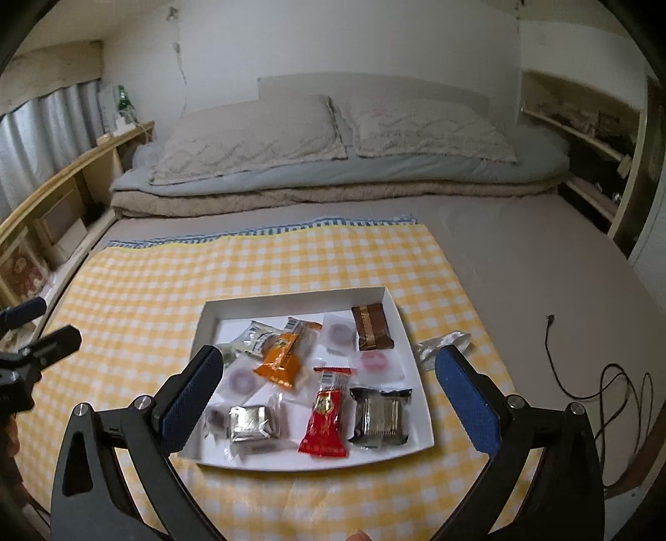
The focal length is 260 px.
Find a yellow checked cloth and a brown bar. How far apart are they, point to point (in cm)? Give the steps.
Yellow checked cloth: at (137, 291), depth ≈ 48.4 cm
Brown bar: at (371, 327), depth ≈ 40.5 cm
Difference in the image plane ≈ 52.4 cm
Depth difference = 48.4 - 40.5 = 7.9 cm
Total distance = sqrt(difference in the image plane^2 + depth difference^2) = sqrt(52.4^2 + 7.9^2) = 53.0 cm
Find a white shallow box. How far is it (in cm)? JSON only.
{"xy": [423, 420], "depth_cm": 26.6}
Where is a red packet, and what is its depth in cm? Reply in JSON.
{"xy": [327, 416], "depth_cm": 28.3}
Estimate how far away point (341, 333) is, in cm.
40.3
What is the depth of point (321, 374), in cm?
34.1
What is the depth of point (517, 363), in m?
0.339
